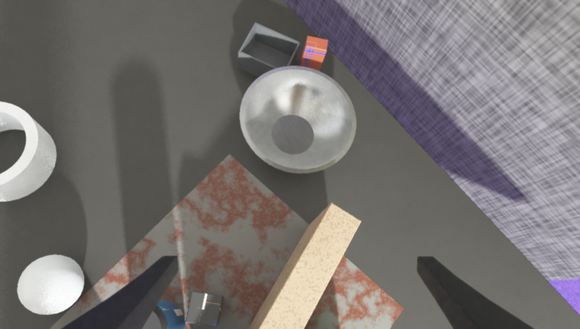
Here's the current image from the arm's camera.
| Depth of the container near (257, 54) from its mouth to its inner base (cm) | 3.3 |
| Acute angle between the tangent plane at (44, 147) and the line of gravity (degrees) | 0 |
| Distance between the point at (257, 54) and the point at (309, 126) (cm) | 12.6 |
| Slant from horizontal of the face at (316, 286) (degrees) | 0 |
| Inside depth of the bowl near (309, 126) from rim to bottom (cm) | 5.0 |
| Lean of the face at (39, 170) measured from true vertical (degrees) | 0 |
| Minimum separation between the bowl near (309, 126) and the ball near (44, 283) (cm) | 21.3 |
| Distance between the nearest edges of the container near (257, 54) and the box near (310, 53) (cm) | 0.8 |
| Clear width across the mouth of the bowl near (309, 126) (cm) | 12.9 |
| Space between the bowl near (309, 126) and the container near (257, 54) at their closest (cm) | 0.9 |
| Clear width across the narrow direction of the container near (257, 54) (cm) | 4.7 |
